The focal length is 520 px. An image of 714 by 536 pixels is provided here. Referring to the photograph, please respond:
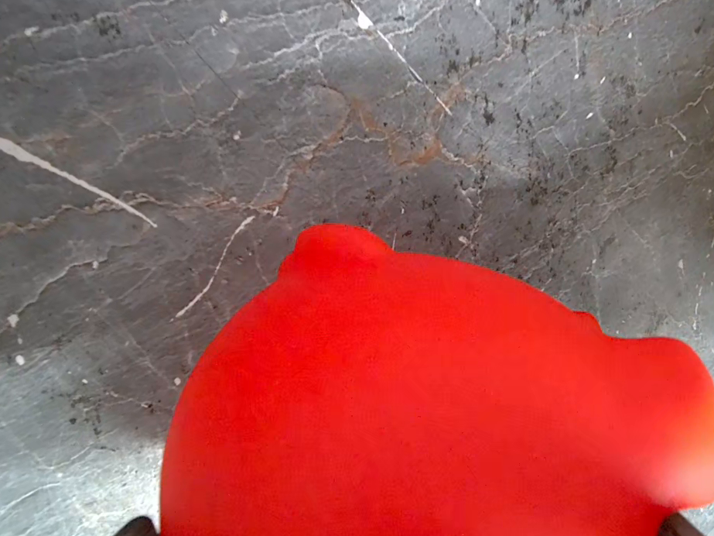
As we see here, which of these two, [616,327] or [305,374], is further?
[616,327]

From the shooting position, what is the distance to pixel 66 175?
0.433 ft

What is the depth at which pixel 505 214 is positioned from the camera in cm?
16.7

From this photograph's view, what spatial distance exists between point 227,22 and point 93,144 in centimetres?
4.4

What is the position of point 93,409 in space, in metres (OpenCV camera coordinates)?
(-0.069, 0.035, 0.145)

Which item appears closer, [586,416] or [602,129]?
[586,416]

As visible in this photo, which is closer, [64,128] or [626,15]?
[64,128]

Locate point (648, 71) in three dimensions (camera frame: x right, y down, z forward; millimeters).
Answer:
(102, -64, 171)

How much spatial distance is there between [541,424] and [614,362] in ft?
0.059

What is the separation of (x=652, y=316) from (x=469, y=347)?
14.9cm

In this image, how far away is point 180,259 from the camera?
0.469 ft

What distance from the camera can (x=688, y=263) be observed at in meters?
0.194

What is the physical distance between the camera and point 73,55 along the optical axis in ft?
0.417

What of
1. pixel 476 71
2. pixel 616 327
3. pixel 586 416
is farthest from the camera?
pixel 616 327

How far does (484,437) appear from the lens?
0.077 m

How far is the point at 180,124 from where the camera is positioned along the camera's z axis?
136mm

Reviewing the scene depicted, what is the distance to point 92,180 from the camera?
0.134m

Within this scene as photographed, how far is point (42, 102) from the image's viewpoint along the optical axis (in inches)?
5.02

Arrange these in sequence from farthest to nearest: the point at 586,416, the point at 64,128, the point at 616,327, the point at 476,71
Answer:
1. the point at 616,327
2. the point at 476,71
3. the point at 64,128
4. the point at 586,416

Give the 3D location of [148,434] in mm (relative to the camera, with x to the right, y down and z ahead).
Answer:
(-57, 43, 150)

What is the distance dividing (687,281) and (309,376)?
179 mm

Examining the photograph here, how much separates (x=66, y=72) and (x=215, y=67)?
0.033m

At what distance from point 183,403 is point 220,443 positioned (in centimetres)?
1.3
